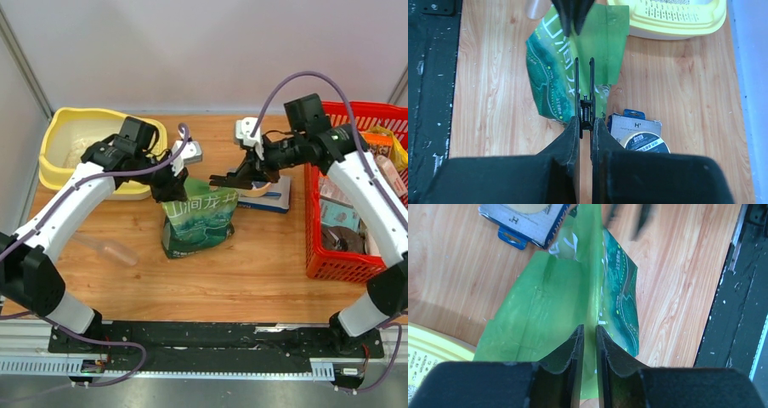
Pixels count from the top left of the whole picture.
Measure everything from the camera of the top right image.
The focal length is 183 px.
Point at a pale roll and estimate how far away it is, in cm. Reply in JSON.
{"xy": [639, 134], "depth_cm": 35.9}
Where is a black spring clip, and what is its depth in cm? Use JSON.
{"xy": [585, 106], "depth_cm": 15.3}
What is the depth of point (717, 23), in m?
0.40
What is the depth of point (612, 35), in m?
0.28
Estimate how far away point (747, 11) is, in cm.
50.3
